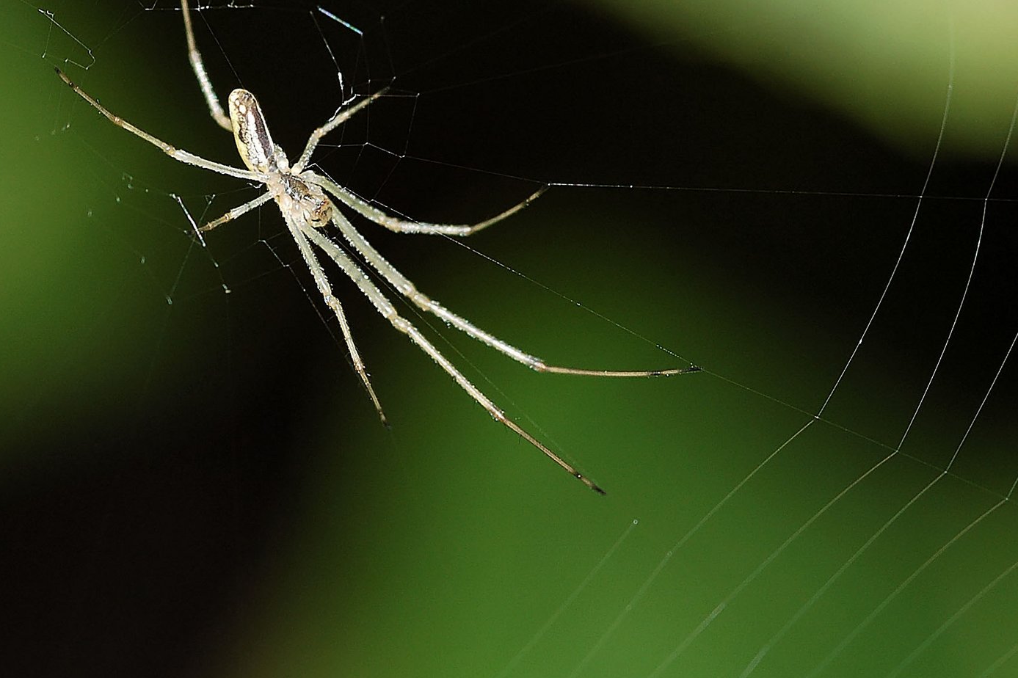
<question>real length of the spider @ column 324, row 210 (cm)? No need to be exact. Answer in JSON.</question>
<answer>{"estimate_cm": 4}</answer>
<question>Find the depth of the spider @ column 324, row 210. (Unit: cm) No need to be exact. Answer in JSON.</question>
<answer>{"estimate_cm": 6}</answer>
